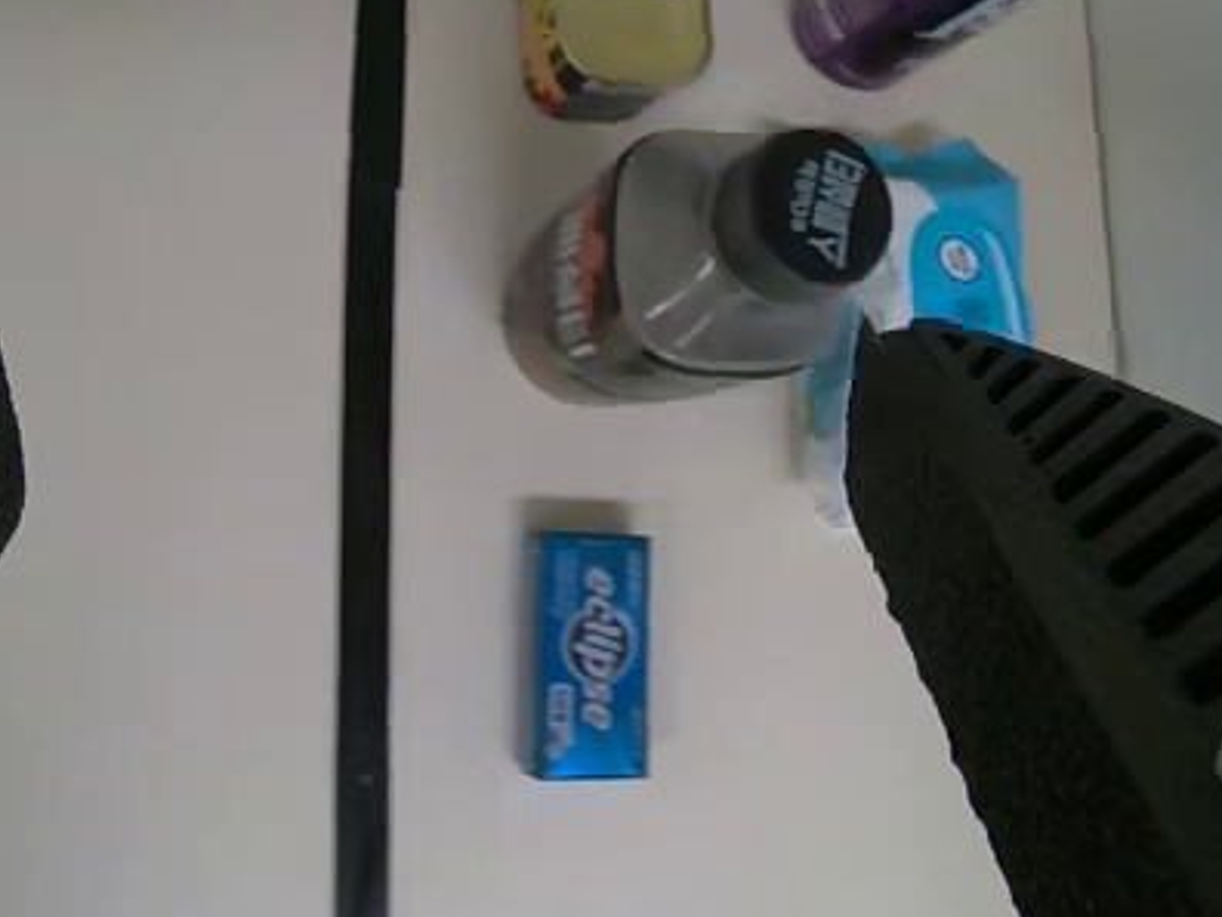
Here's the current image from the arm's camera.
Where would the white-and-blue pack land, bottom or top, once the image is given a quarter-turn counterclockwise?
=> top
Say the white-and-blue pack is blown leftward. Does it drift toward the middle or the edge of the image?
=> the middle
